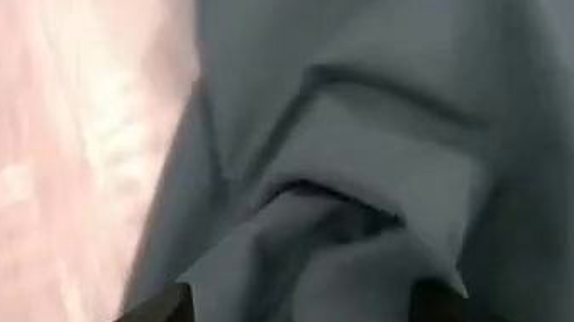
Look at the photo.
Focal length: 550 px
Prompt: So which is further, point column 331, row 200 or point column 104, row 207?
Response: point column 104, row 207

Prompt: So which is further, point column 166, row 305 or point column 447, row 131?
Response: point column 447, row 131

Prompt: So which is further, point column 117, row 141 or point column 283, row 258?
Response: point column 117, row 141

